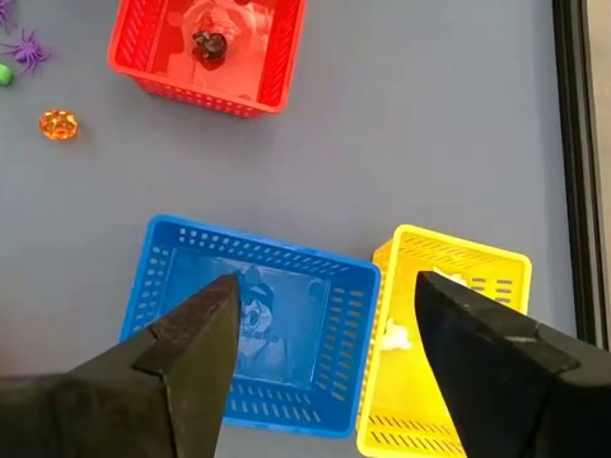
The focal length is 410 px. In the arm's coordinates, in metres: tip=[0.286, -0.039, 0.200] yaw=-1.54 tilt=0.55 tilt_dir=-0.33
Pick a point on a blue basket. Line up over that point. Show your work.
Blue basket: at (251, 323)
Spot straight below the gripper: (241, 293)
Gap right in the picture: about 0.007 m
Gap up in the picture: about -0.022 m
Picture right, in the arm's axes = (cos(yaw), sin(yaw)) = (cos(-1.54), sin(-1.54)) = (0.031, -1.000)
Picture up, in the arm's axes = (-sin(yaw), cos(yaw)) = (1.000, 0.031)
Move = gap right * picture right + gap up * picture up = 0.007 * (0.031, -1.000) + (-0.022) * (1.000, 0.031) = (-0.022, -0.008) m
New position = tip + move = (0.286, -0.039) + (-0.022, -0.008) = (0.264, -0.047) m
Distance to move = sqrt((-0.022)^2 + (-0.008)^2) = 0.023 m
Already lined up (within 0.02 m)? 0.023 >= 0.02, so no
